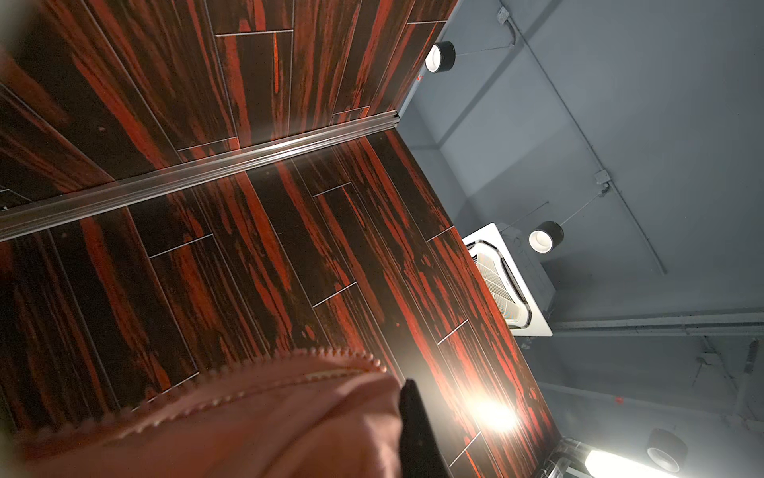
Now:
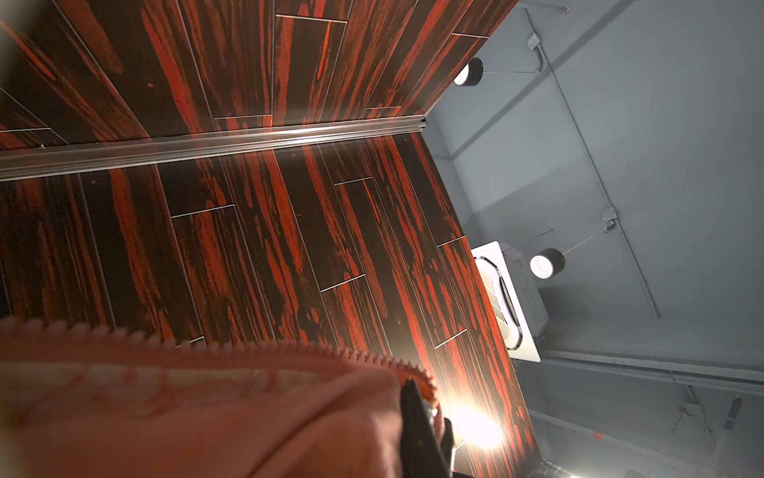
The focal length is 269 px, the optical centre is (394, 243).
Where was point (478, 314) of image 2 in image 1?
[477, 302]
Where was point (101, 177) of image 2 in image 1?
[71, 229]
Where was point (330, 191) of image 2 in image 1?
[309, 203]
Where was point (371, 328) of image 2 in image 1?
[369, 335]
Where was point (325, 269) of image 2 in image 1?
[315, 283]
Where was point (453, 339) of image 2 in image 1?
[454, 332]
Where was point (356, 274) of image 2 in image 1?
[347, 283]
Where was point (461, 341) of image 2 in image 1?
[463, 332]
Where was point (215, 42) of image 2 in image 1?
[158, 73]
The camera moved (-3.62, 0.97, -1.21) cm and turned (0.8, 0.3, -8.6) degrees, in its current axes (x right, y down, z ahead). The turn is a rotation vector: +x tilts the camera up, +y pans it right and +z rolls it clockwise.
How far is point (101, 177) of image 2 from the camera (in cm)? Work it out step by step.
In image 1: (71, 229)
Lens distortion: small
With the camera's turn undone = (71, 229) rotated by (-0.8, -0.3, 8.6) degrees = (74, 184)
Shift in x = 74 − 101 = -27 px
Pixels from centre = 74 − 394 = -320 px
Depth = (focal length × move right − pixels from centre × move ahead) / shift = (269 × (-3.62) − (-320) × (-1.21)) / (-27) = (-973.78 − 387.2) / (-27) = -1360.98 / (-27) = 50.4 cm
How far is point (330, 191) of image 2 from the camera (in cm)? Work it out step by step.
In image 1: (309, 203)
Lens distortion: small
With the camera's turn undone = (309, 203) rotated by (-0.8, -0.3, 8.6) degrees = (314, 194)
Shift in x = 314 − 330 = -16 px
Pixels from centre = 314 − 394 = -80 px
Depth = (focal length × move right − pixels from centre × move ahead) / shift = (269 × (-3.62) − (-80) × (-1.21)) / (-16) = (-973.78 − 96.8) / (-16) = -1070.58 / (-16) = 66.9 cm
